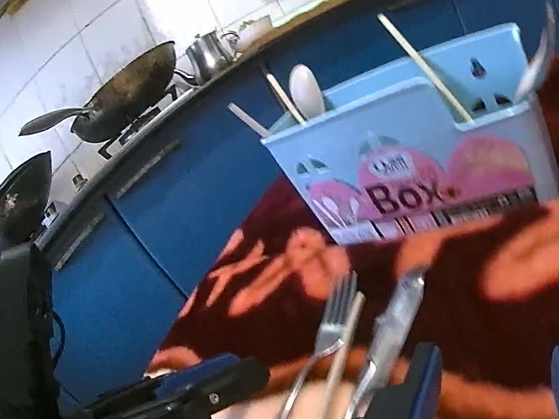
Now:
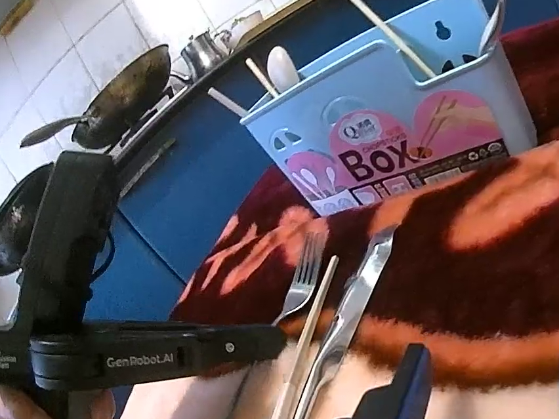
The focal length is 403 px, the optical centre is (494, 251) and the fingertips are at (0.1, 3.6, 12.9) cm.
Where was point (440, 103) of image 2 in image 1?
[477, 147]
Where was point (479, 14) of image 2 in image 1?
[519, 59]
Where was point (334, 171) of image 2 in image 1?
[358, 202]
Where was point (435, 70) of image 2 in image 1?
[469, 110]
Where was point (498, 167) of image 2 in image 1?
[528, 215]
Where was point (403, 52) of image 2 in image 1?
[439, 89]
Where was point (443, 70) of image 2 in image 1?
[476, 110]
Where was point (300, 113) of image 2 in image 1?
[329, 143]
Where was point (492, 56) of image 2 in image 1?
[530, 105]
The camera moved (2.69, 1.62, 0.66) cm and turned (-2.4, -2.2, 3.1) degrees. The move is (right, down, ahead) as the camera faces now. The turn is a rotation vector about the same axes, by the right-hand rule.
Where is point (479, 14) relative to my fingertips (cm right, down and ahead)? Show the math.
Match in image 1: (519, 59)
Lens distortion: too large to triangulate
Estimated depth ≈ 21.8 cm
Right of the camera ≈ -0.9 cm
Down from the camera ≈ -14.7 cm
Offset = (right, down, depth) - fingertips = (-0.9, -14.7, 21.8) - (0.1, 3.6, 12.9) = (-1.0, -18.3, 8.9) cm
Between the fingers? no
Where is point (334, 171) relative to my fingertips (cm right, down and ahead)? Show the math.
Match in image 1: (358, 202)
Lens distortion: too large to triangulate
Estimated depth ≈ 26.6 cm
Right of the camera ≈ -11.4 cm
Down from the camera ≈ -5.7 cm
Offset = (right, down, depth) - fingertips = (-11.4, -5.7, 26.6) - (0.1, 3.6, 12.9) = (-11.5, -9.3, 13.7) cm
Between the fingers? no
